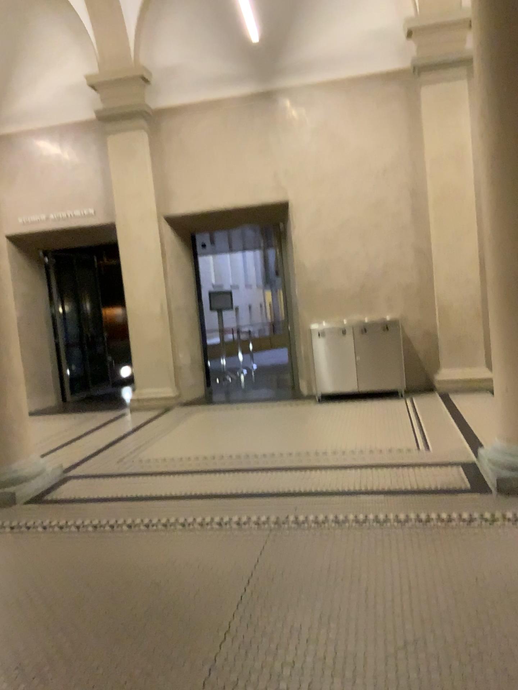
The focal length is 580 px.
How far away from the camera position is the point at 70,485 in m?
4.73

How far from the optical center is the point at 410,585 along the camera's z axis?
9.07 ft

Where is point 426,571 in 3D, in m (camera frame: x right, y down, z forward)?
(0.84, 1.17, 2.88)

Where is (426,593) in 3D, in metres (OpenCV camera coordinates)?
(0.78, 1.19, 2.68)

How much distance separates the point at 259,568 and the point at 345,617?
2.17 ft

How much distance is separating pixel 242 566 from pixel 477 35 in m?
3.73

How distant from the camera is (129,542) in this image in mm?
3611

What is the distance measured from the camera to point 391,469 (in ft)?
14.9

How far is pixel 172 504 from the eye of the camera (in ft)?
13.8

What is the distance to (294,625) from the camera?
2525 mm

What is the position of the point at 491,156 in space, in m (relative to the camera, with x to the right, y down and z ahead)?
(1.55, -1.21, 3.84)

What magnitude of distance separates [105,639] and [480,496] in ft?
8.28

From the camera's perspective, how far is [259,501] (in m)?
4.12

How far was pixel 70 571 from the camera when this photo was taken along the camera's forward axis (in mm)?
3248

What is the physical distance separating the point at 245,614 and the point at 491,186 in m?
3.07

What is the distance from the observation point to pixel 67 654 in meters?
2.46
